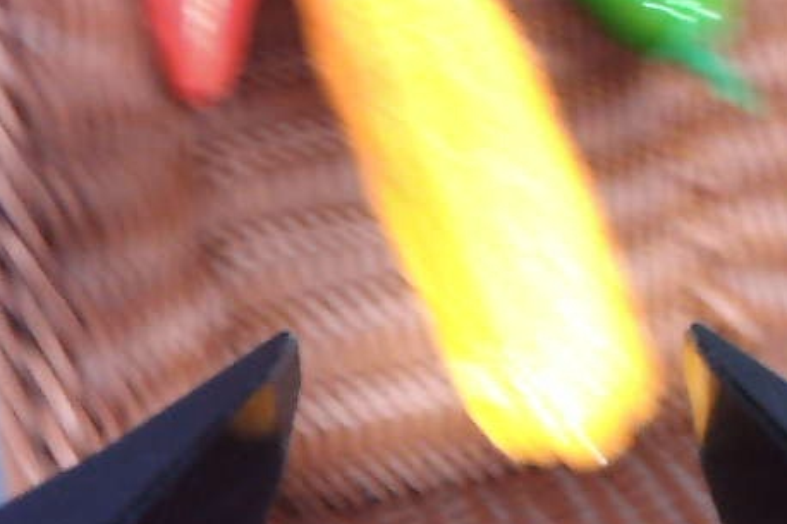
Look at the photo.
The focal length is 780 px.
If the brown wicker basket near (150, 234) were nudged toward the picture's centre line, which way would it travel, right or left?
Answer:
right
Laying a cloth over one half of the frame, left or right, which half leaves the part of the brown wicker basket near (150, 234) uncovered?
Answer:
right
